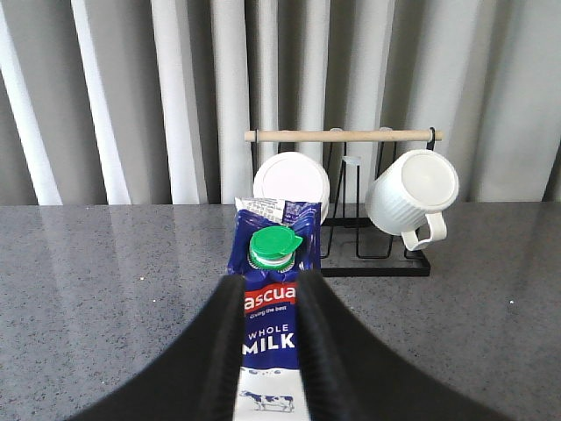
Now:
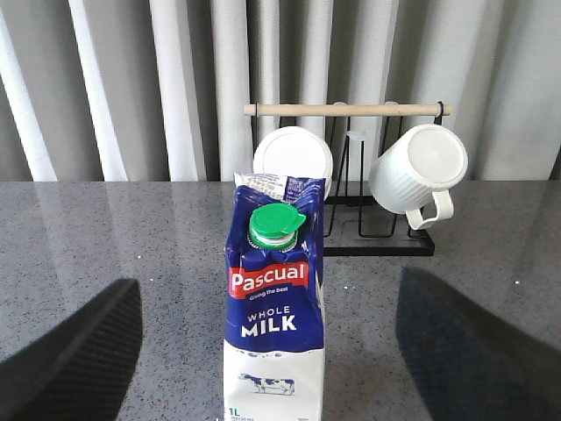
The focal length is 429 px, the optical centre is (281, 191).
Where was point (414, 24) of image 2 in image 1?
[406, 54]
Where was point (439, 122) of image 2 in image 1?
[431, 147]
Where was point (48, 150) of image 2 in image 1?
[54, 174]
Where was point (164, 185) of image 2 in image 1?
[166, 208]
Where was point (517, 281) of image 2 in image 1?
[512, 301]
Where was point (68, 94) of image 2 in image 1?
[75, 120]
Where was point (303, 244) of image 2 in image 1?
[300, 264]
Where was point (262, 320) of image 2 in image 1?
[262, 338]
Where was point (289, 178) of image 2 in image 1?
[287, 202]
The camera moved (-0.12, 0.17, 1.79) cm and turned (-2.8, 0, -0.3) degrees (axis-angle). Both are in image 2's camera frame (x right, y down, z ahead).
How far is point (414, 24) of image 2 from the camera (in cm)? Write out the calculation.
Same point in image 1: (406, 54)
Lens distortion: small
With the camera's turn undone = (406, 54) rotated by (2.8, 0, 0.3) degrees = (409, 31)
Shift in y = 31 - 24 = 7 px, too small to triangulate
Depth by eye ≈ 62.2 cm
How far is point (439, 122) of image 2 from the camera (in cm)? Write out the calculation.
Same point in image 1: (431, 147)
Lens distortion: small
With the camera's turn undone = (431, 147) rotated by (2.8, 0, 0.3) degrees = (432, 126)
Shift in x = 432 - 439 = -7 px, too small to triangulate
Depth by eye ≈ 51.8 cm
